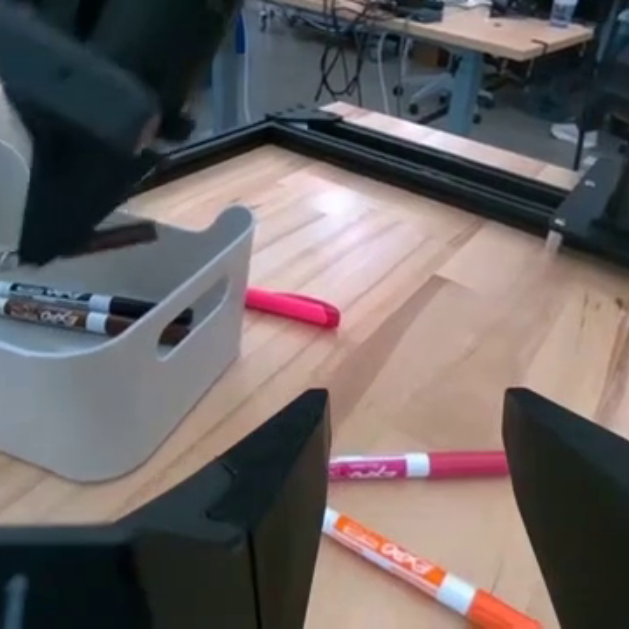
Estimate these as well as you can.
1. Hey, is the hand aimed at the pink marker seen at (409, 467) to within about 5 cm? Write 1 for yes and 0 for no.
0
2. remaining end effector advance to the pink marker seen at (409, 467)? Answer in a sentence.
It's 12.8 cm.
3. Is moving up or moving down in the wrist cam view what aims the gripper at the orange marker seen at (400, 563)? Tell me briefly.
Down, in its own frame.
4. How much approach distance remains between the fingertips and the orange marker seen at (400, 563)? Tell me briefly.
8.2 cm more.
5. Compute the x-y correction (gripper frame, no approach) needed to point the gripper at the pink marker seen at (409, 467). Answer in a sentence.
Move the gripper 0.8 cm to the right and 9.9 cm down.
